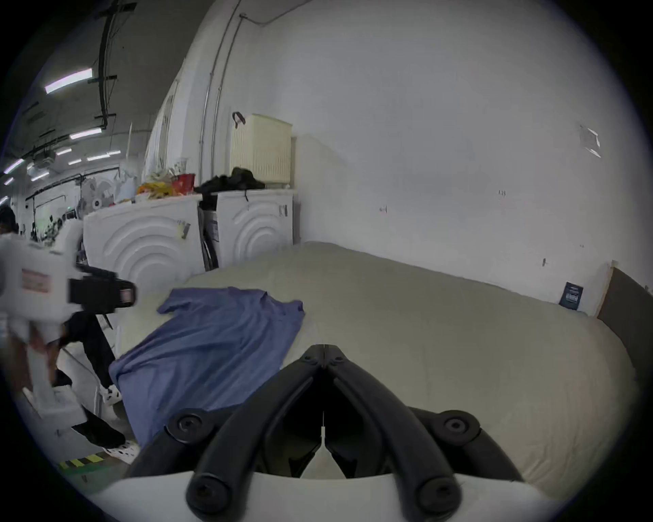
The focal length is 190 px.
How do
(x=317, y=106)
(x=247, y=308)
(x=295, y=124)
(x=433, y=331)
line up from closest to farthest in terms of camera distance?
(x=433, y=331) < (x=247, y=308) < (x=317, y=106) < (x=295, y=124)

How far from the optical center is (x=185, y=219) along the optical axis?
69.2 centimetres

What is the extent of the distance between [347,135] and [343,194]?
0.40 metres

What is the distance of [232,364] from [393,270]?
76.8 centimetres

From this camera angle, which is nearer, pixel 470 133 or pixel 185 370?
pixel 185 370

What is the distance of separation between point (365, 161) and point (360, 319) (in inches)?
36.68

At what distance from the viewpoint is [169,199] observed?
24.01 inches

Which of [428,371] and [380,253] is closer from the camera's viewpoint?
[428,371]

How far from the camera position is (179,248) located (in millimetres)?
692

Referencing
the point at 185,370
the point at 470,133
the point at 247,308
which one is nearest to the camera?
the point at 185,370

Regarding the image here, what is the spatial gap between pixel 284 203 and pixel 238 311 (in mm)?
862

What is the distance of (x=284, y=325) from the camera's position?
1.512 ft

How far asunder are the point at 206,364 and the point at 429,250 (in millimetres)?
1058

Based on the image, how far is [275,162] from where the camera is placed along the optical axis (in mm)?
1136

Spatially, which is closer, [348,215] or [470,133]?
[470,133]

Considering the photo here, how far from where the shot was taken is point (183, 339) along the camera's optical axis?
352 mm

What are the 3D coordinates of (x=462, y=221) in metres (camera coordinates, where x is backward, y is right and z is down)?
(-0.812, 0.689, -0.203)

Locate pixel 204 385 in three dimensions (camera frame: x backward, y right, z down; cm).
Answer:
(-26.1, -22.4, 22.9)

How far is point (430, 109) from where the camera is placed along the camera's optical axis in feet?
2.38

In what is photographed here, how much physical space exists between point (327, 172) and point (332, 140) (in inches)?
9.01

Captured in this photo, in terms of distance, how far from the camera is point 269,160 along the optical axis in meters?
1.09

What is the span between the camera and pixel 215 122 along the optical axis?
1.29 metres

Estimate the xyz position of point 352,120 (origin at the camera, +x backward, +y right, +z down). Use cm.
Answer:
(-99.5, 16.3, -88.1)
